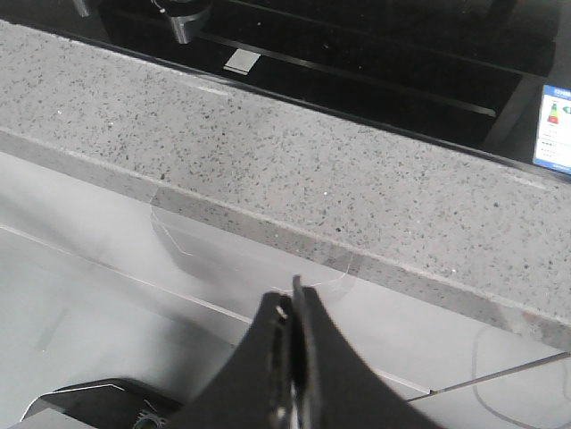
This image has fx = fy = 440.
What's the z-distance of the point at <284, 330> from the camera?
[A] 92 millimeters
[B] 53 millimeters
A

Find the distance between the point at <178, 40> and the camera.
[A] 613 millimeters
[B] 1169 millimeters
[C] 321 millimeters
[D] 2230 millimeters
C

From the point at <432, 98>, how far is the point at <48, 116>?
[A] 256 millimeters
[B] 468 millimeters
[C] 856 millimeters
A

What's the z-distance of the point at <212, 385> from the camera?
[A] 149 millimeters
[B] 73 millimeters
B

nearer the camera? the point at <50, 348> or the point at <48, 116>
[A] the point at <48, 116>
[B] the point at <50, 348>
A

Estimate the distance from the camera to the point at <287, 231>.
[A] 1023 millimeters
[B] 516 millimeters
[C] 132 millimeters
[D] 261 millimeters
D

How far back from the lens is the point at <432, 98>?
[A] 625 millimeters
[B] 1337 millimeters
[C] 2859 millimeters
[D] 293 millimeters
D

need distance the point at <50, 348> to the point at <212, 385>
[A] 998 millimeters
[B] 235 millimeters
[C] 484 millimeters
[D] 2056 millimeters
A

